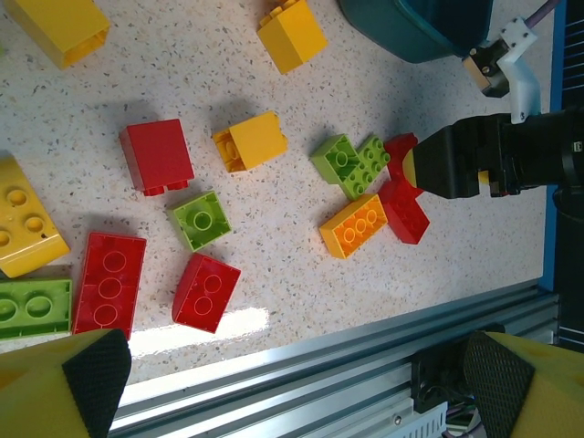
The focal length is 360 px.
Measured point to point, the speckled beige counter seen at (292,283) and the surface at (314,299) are 0.030 m apart.
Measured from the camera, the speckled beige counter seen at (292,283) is 0.311 m away.
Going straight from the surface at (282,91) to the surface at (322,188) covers 0.091 m.
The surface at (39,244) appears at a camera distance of 0.193 m.
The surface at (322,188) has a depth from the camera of 0.324 m.
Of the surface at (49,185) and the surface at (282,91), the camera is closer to the surface at (49,185).
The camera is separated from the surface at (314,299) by 0.325 m.
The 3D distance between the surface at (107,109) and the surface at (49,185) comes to 0.059 m.
